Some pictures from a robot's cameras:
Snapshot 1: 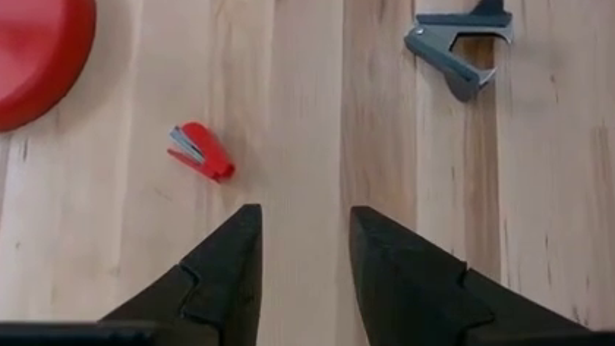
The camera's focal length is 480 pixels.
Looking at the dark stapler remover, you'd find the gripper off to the left in this shot.
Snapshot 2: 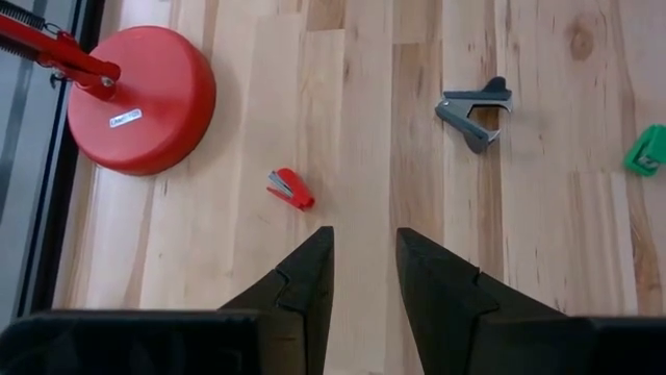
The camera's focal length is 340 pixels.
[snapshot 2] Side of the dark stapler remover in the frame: right.
